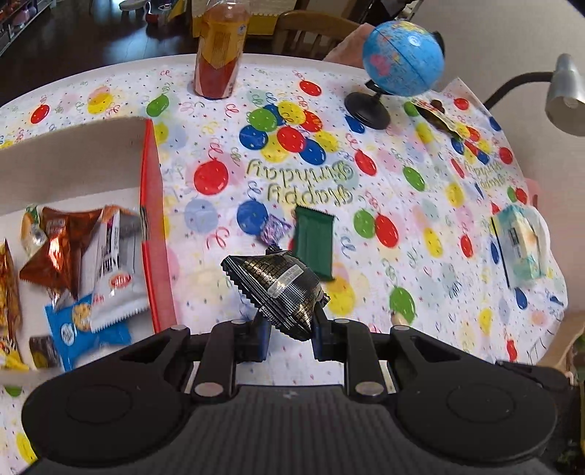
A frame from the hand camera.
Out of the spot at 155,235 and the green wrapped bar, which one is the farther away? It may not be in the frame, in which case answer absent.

the green wrapped bar

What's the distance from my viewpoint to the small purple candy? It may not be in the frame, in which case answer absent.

318 millimetres

